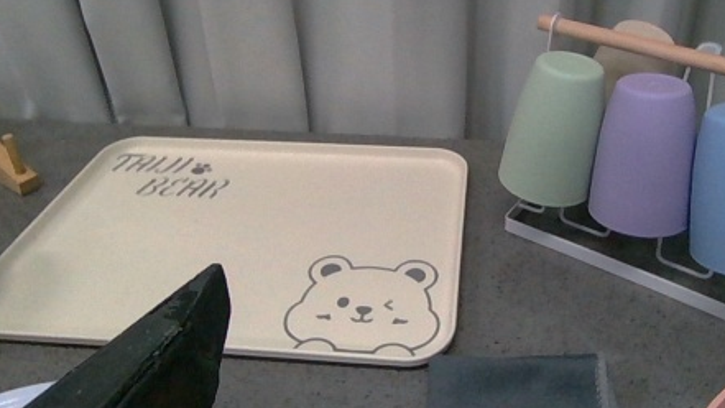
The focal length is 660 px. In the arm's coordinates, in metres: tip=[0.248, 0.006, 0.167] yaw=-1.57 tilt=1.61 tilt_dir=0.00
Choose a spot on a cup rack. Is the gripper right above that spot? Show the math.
Cup rack: at (712, 63)
Going straight down, the gripper lands: below the image
Offset right in the image ≈ 0.191 m
Offset up in the image ≈ 0.369 m
Image right, in the arm's axes = (cos(yaw), sin(yaw)) = (cos(-1.57), sin(-1.57)) = (0.001, -1.000)
Image up, in the arm's axes = (-sin(yaw), cos(yaw)) = (1.000, 0.001)
Move = offset right · image right + offset up · image up = 0.191 · (0.001, -1.000) + 0.369 · (1.000, 0.001) = (0.369, -0.191) m
New position = tip + move = (0.248, 0.006) + (0.369, -0.191) = (0.617, -0.185) m
Length of the move = √(0.369² + (-0.191)²) = 0.416 m
Lined up (within 0.02 m)? 0.416 ≥ 0.02, so no
